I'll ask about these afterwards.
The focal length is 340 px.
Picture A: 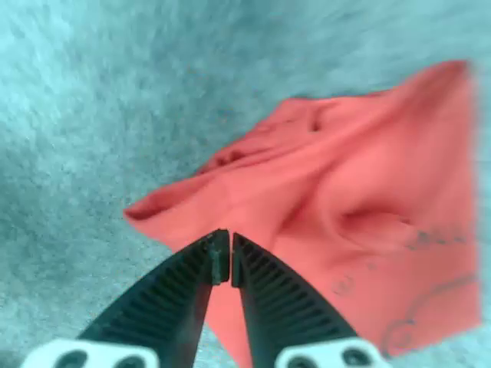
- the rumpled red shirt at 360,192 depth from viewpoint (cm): 17.2
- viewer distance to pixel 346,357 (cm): 7.5
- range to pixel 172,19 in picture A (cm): 14.5
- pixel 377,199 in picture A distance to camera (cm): 17.5
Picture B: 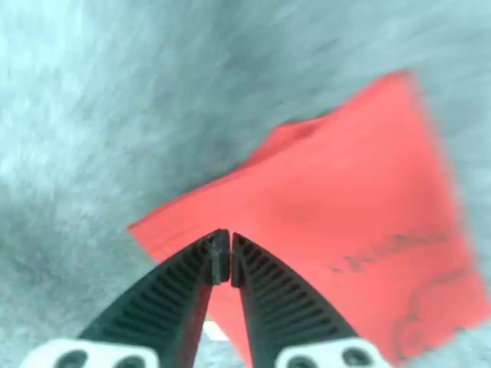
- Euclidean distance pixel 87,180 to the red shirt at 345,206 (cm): 14.0
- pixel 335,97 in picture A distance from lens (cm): 15.5
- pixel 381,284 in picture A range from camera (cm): 20.3
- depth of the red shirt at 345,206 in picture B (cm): 19.2
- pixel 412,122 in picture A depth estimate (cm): 15.9
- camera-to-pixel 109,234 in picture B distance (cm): 19.7
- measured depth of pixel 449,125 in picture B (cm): 17.8
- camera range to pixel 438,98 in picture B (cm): 17.3
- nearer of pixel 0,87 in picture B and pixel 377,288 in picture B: pixel 0,87 in picture B
